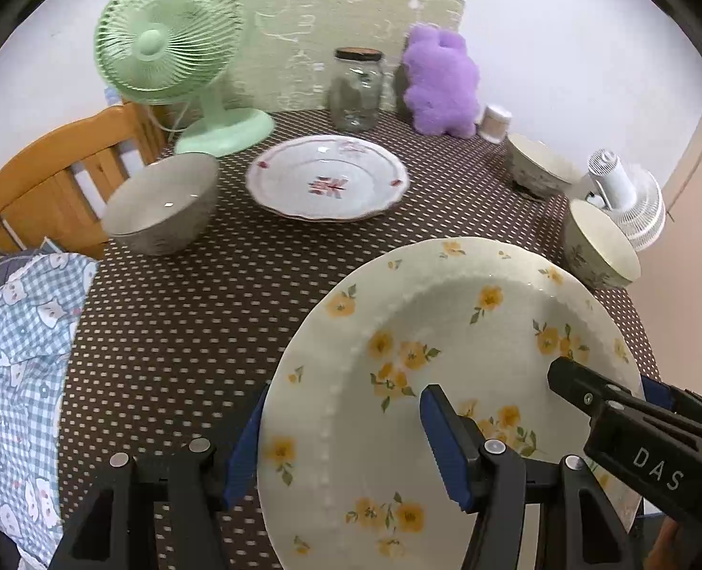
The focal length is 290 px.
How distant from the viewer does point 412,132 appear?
1.477 feet

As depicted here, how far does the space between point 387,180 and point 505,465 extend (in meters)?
0.301

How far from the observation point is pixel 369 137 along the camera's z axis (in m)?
0.417

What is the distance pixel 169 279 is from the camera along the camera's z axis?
0.242 metres

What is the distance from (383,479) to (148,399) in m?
0.189

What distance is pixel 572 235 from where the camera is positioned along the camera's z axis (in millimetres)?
248

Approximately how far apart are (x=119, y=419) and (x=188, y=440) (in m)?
0.071

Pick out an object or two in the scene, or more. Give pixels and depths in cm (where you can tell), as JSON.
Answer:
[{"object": "yellow-flowered plate", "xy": [444, 384]}, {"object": "dotted table", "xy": [211, 312], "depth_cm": 22.7}, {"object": "red-patterned plate", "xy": [327, 177], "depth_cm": 33.1}]

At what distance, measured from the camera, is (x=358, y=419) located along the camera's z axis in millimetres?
104

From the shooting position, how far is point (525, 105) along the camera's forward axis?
492mm

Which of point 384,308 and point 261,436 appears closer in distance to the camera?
point 261,436

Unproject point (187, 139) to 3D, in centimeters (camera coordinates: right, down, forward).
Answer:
(-26.0, -24.3, 37.8)

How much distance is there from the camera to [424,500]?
0.339ft

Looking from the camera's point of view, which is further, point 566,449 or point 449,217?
point 449,217

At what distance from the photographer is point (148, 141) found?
1.384 ft

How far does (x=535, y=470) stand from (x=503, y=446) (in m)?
0.014

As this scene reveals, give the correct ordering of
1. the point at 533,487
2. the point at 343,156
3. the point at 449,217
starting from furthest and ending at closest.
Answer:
the point at 343,156 > the point at 449,217 > the point at 533,487

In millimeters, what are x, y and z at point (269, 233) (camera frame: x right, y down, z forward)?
(-81, -52, 282)
